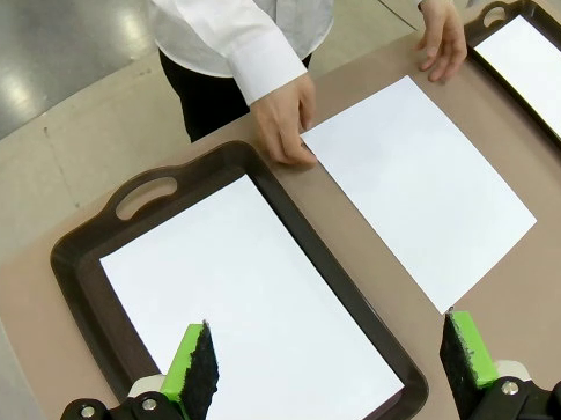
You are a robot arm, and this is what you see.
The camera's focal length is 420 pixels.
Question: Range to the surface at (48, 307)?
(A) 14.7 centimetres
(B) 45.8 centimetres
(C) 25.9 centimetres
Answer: (B)

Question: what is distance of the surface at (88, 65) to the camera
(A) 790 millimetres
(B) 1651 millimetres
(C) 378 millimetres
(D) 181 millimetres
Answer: (B)

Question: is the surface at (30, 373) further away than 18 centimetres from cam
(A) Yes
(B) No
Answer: (A)

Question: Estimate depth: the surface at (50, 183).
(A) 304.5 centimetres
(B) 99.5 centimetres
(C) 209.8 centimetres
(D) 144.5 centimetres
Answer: (D)

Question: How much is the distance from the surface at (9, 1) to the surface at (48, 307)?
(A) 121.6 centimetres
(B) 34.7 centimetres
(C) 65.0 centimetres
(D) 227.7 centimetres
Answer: (D)

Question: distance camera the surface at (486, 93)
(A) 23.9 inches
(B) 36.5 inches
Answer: (A)

